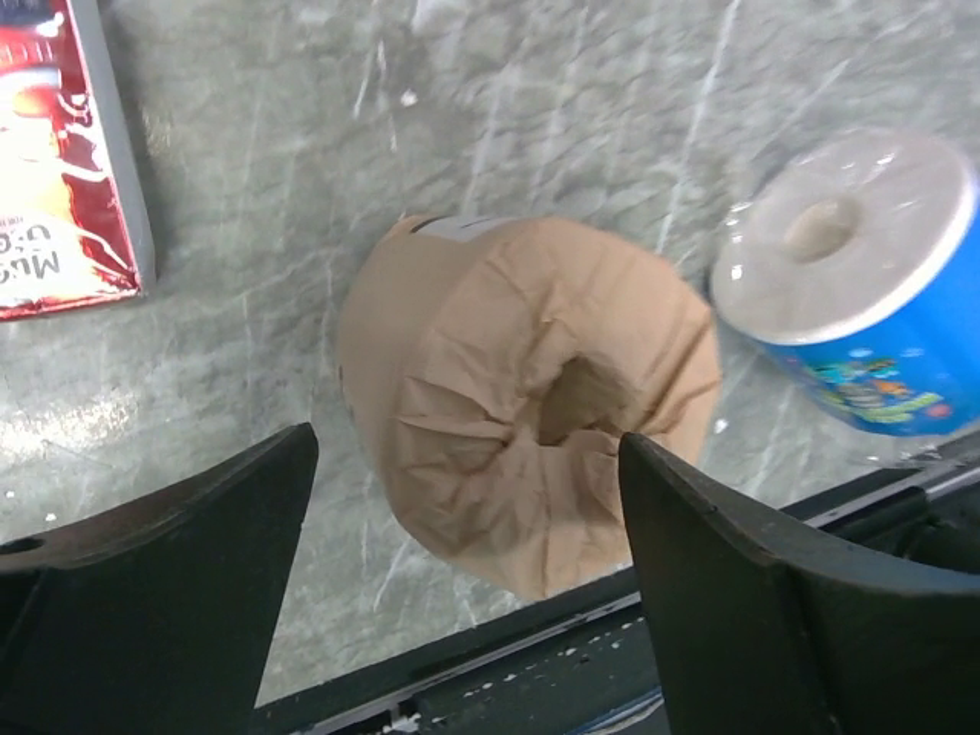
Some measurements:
Which side edge, left or right, would the blue roll located at <849, 268> leave the frame through if it took the shortest horizontal path out?
right
Project the centers of the blue roll located at <849, 268> and the tan roll located at <506, 345> onto the image's horizontal axis. Which end of the resulting interval, left or right, comes from the blue roll located at <849, 268>?
right
